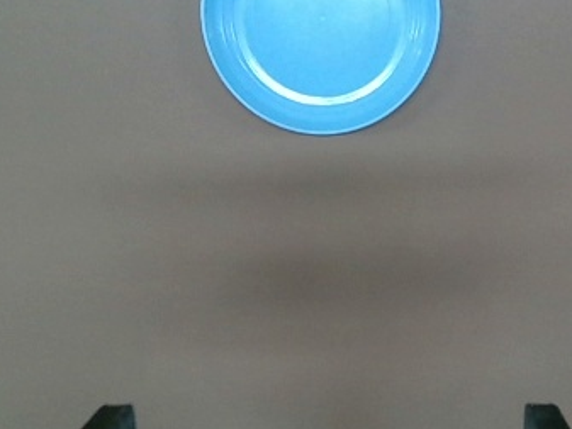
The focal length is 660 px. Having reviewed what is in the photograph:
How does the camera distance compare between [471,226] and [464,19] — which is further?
[471,226]

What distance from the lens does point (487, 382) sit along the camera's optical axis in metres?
0.64

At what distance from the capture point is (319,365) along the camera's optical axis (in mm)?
651

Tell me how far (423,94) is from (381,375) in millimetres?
277

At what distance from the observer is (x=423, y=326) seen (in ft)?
2.06

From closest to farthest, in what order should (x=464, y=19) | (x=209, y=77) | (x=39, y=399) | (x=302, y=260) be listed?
(x=464, y=19)
(x=209, y=77)
(x=302, y=260)
(x=39, y=399)

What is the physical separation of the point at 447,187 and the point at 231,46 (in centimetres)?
22.8

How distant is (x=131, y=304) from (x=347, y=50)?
0.31m

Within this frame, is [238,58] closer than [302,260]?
Yes

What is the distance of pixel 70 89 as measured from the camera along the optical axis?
59.7cm

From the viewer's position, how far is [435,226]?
60.0cm

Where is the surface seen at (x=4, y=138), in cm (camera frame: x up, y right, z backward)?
(6.9, -24.8, -61.6)

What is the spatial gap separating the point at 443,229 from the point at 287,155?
15.9 cm

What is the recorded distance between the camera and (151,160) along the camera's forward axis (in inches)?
23.95

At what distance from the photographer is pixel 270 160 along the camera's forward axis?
597 millimetres

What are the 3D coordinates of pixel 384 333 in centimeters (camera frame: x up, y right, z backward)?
(-11.4, 9.6, -63.5)

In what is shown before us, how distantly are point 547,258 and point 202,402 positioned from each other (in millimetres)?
363

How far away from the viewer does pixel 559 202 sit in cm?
58.3

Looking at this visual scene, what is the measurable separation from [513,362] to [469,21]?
33.1 cm

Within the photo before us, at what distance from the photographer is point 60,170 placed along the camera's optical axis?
62.0 cm

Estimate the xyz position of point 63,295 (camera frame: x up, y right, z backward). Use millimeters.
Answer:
(-75, -206, -655)

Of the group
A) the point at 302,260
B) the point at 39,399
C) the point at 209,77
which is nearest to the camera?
the point at 209,77

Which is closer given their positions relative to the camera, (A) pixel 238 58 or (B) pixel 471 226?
(A) pixel 238 58
